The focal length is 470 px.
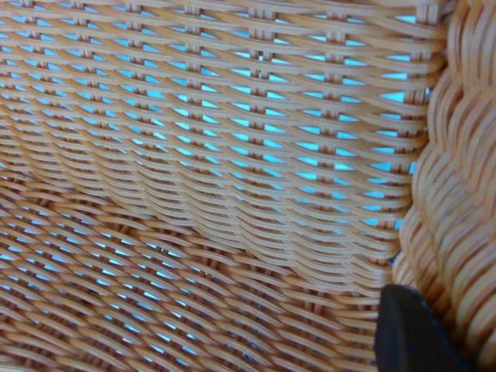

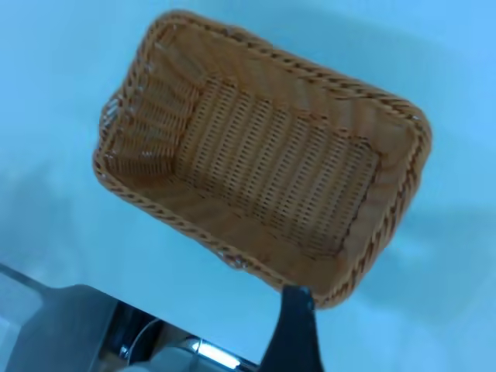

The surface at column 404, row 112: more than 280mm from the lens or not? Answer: Yep.
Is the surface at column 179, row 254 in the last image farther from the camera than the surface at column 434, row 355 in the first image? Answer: Yep.
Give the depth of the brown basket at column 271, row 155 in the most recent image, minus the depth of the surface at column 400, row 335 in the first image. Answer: 469mm.
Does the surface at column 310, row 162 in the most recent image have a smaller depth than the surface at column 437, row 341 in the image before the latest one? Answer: Nope.
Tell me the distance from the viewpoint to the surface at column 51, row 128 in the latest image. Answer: ~672mm.
